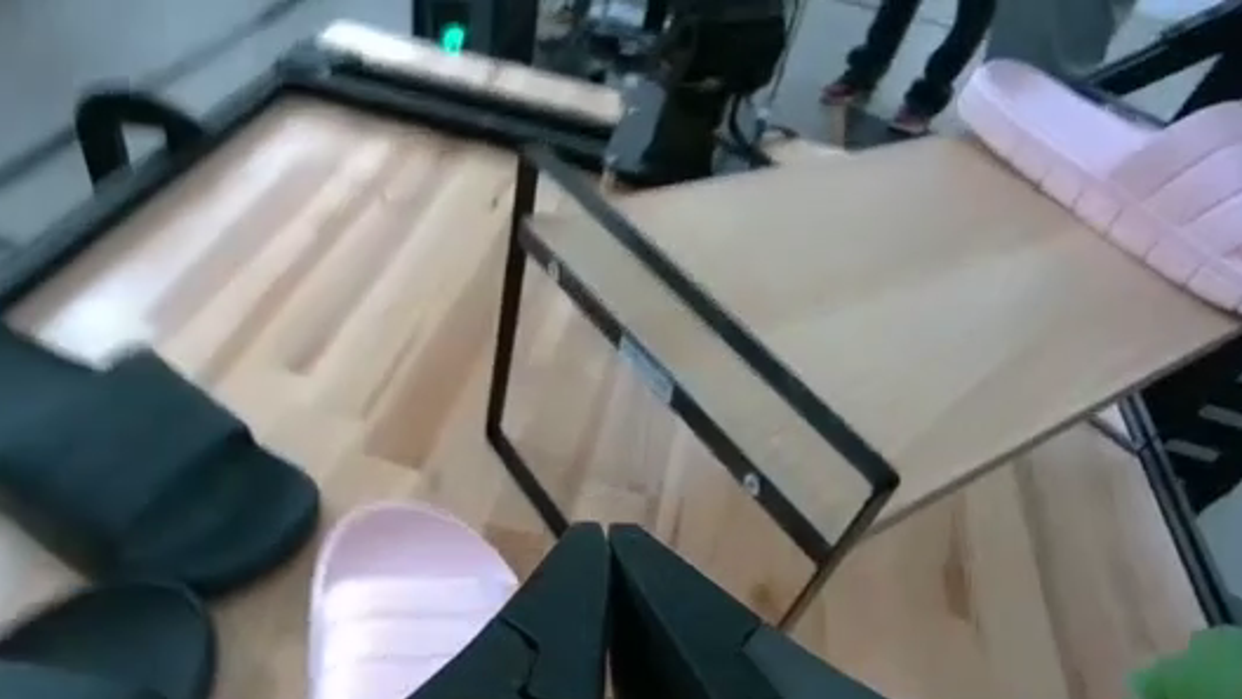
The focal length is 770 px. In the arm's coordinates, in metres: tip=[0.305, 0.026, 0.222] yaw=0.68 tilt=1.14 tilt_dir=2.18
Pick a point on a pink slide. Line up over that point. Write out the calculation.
Pink slide: at (1184, 189)
Where the gripper would land: below the picture
Gap right in the picture ≈ 0.317 m
Gap up in the picture ≈ 0.287 m
Picture right, in the arm's axes = (cos(yaw), sin(yaw)) = (cos(0.68), sin(0.68)) = (0.778, 0.629)
Picture up, in the arm's axes = (-sin(yaw), cos(yaw)) = (-0.629, 0.778)
Move = gap right × picture right + gap up × picture up = 0.317 × (0.778, 0.629) + 0.287 × (-0.629, 0.778) = (0.066, 0.423) m
Goal = tip + move = (0.305, 0.026) + (0.066, 0.423) = (0.371, 0.449) m
Length of the move = √(0.066² + 0.423²) = 0.428 m
Lined up before the move (within 0.02 m)? 0.428 ≥ 0.02, so no
